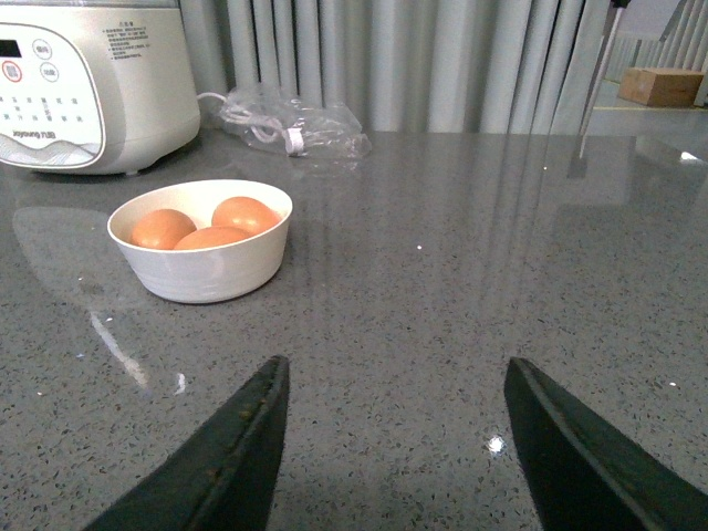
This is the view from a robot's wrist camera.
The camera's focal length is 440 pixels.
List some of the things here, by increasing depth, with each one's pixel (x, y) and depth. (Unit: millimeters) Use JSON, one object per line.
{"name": "white bowl", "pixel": [226, 272], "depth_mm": 266}
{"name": "brown egg", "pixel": [208, 237], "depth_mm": 272}
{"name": "brown egg", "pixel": [162, 229], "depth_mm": 288}
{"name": "brown egg", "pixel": [248, 214], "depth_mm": 312}
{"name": "white rice cooker", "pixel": [87, 86], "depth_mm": 414}
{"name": "clear plastic bag", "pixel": [264, 118], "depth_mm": 610}

